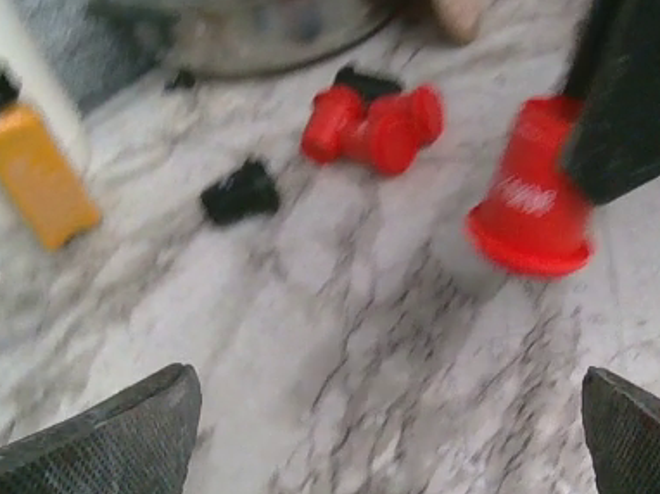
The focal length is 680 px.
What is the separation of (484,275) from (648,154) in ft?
0.621

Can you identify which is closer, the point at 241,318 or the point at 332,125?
the point at 241,318

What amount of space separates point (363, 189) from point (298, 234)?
0.169 ft

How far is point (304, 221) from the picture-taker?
40.8 cm

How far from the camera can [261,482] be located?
28.3 cm

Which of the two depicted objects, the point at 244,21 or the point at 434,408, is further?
the point at 244,21

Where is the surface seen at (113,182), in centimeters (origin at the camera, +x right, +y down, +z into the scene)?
(-15.0, -4.4, 49.1)

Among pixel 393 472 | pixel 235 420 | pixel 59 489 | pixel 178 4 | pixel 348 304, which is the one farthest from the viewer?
pixel 178 4

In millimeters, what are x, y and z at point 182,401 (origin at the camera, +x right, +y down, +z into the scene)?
(-30, 32, 141)

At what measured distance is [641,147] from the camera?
15.6cm

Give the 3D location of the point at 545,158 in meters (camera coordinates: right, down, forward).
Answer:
(0.054, -0.022, 0.166)

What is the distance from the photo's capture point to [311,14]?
508 mm

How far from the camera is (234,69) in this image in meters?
0.541

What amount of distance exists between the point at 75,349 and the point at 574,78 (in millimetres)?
296

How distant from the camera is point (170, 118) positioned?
54.2cm

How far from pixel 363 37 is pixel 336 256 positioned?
0.847ft

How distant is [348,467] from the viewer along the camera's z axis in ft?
0.913

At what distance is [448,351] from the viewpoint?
31.1cm

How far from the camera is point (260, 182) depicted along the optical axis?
0.401 m

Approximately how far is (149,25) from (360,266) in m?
0.258

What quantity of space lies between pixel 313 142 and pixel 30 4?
32.0cm

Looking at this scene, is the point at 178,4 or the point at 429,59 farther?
the point at 429,59

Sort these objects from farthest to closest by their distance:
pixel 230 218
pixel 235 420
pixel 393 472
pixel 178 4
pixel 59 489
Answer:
pixel 178 4 > pixel 230 218 > pixel 235 420 > pixel 393 472 > pixel 59 489
